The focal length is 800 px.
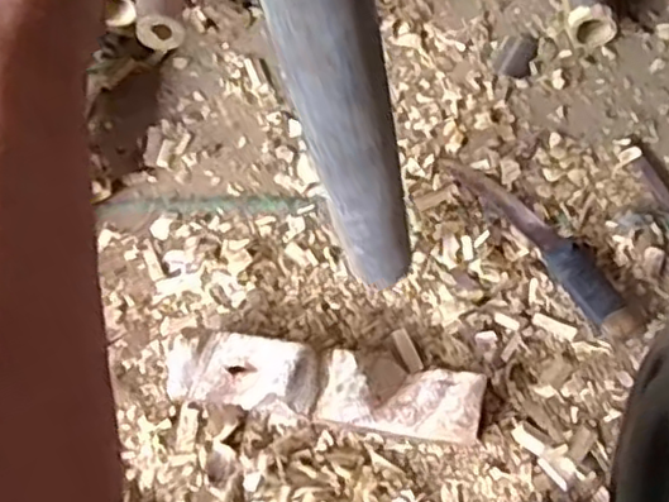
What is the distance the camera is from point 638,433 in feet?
1.21

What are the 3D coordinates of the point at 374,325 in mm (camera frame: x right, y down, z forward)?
(47, 78, 838)

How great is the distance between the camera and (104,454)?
0.912 feet

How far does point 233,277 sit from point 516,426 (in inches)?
13.31

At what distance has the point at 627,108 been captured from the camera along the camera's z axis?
909 millimetres

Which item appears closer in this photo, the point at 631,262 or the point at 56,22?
the point at 56,22

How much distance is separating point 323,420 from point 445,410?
0.12m

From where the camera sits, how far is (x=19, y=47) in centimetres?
26.5

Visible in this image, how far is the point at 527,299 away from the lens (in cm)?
82.1

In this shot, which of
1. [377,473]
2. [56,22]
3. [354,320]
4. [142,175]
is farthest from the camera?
[142,175]

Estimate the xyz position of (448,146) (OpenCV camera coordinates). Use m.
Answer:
(0.137, -0.122, 0.923)

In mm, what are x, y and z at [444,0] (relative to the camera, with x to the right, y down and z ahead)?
(147, -324, 1027)

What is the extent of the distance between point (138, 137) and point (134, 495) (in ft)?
1.37

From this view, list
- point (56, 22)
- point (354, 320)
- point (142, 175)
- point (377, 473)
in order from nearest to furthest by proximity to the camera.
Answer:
point (56, 22), point (377, 473), point (354, 320), point (142, 175)

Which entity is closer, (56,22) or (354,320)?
(56,22)

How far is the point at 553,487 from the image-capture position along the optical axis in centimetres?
72.6

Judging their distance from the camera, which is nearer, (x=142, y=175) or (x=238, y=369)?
(x=238, y=369)

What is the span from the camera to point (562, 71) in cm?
94.5

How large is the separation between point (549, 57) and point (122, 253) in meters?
0.55

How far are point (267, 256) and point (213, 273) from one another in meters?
0.06

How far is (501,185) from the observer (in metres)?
0.89

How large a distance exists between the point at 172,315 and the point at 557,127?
1.566ft

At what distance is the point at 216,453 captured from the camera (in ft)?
2.59
